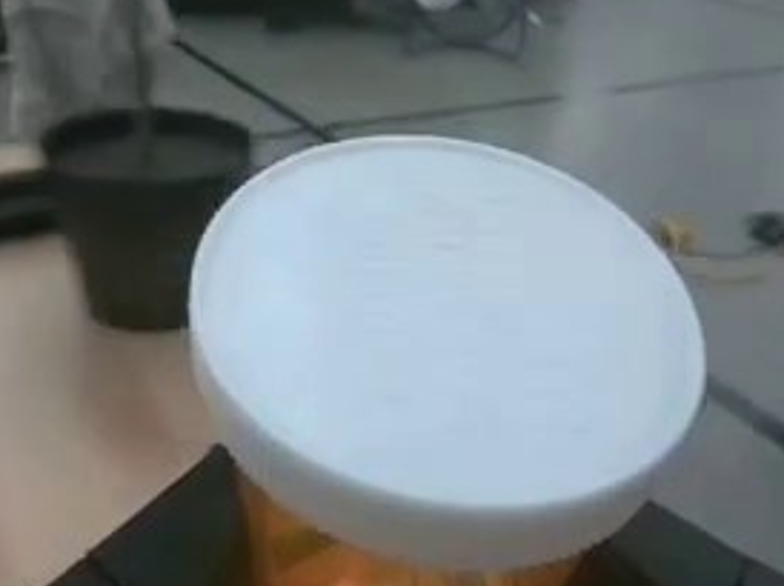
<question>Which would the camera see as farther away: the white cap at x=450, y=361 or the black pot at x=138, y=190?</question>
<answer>the black pot</answer>
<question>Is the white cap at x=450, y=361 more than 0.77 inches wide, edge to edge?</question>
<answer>yes</answer>
